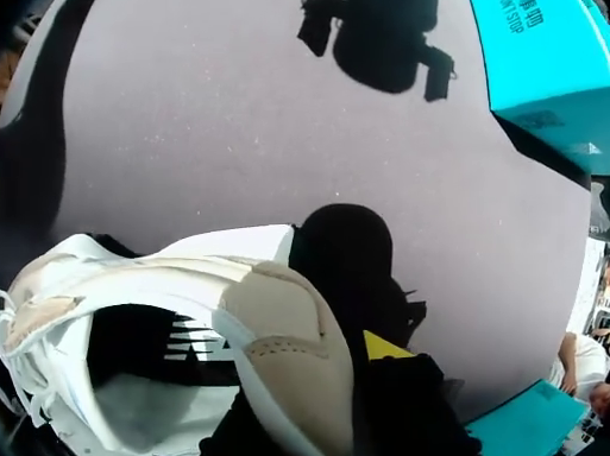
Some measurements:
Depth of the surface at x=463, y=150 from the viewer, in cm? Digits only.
17.5
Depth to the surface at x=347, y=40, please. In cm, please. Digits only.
15.3
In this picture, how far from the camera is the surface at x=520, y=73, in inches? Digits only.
4.9
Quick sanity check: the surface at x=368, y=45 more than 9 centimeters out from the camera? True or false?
true
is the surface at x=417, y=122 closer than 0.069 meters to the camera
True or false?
false
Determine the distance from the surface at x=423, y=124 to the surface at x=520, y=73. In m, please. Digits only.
0.116
